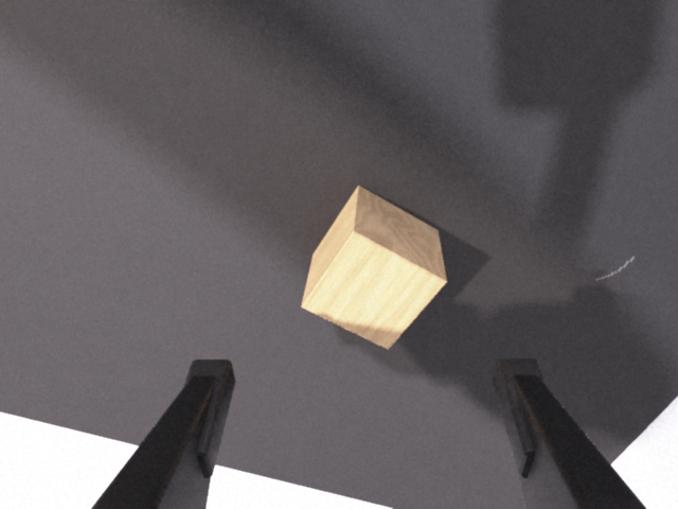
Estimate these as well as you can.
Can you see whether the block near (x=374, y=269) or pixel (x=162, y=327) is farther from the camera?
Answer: pixel (x=162, y=327)
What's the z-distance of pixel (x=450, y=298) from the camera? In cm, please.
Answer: approx. 18.5 centimeters
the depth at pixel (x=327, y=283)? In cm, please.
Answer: approx. 14.7 centimeters
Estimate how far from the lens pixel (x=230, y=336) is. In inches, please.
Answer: approx. 8.0 inches
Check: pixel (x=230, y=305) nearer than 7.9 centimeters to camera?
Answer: no
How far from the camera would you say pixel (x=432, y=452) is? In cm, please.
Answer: approx. 23.0 centimeters
